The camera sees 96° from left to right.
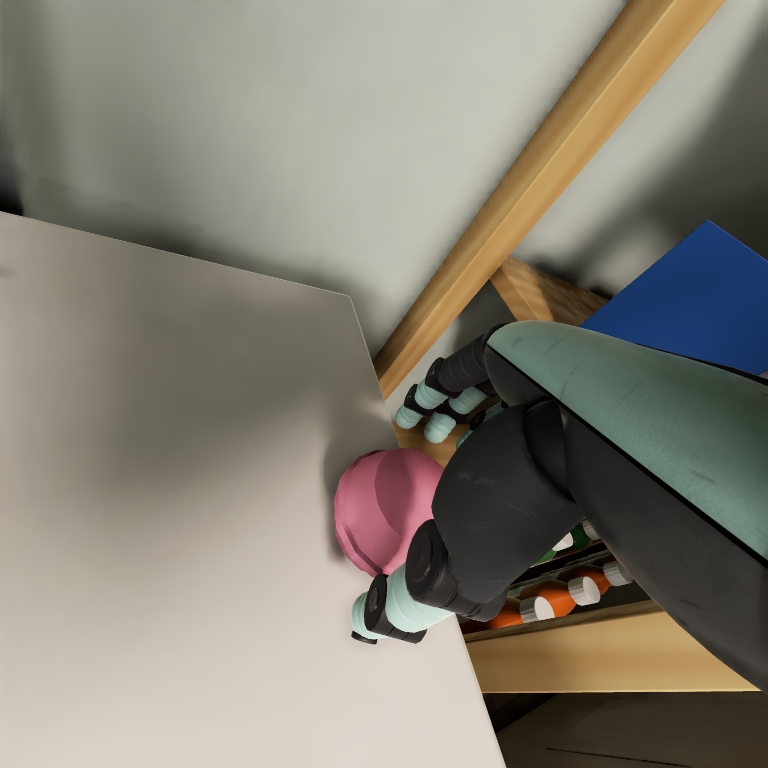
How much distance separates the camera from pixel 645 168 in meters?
0.380

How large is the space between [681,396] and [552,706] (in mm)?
1390

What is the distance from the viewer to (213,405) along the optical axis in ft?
0.632

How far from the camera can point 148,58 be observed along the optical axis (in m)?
0.212

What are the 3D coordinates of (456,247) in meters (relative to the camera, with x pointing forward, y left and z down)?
(0.388, -0.082, -0.155)

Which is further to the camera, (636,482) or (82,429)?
(82,429)

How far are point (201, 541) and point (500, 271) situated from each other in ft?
1.213

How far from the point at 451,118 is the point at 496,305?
265mm

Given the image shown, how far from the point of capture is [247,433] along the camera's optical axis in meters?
0.192

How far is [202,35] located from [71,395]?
22.9 cm

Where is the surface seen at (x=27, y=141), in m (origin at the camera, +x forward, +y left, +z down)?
(0.227, 0.237, -0.161)

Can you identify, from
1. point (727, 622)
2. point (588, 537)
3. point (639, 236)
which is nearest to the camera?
point (727, 622)

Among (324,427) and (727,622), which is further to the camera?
(324,427)

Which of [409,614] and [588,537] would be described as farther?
[588,537]

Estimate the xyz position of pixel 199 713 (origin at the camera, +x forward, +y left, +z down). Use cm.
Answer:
(12.0, 6.5, 11.6)

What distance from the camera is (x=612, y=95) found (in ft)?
0.876

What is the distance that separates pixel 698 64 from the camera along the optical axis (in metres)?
0.306

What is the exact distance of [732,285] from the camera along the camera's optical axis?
23.6cm

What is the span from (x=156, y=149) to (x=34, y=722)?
0.316 m

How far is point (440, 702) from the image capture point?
0.158m

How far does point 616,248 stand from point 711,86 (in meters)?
0.177

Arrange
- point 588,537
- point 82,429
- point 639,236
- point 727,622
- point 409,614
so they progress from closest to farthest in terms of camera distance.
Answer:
point 727,622 < point 409,614 < point 82,429 < point 639,236 < point 588,537

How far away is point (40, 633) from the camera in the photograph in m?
0.114
